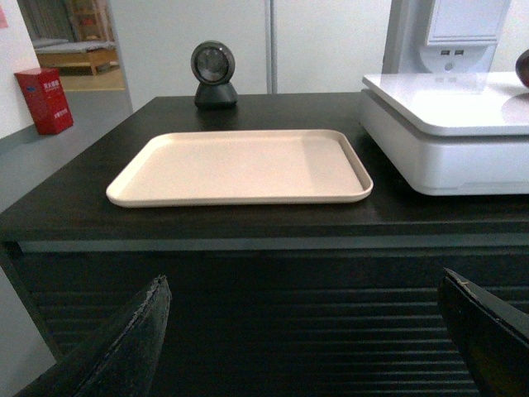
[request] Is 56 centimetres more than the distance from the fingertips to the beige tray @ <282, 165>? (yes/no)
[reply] yes
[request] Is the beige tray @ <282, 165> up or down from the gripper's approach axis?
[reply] down
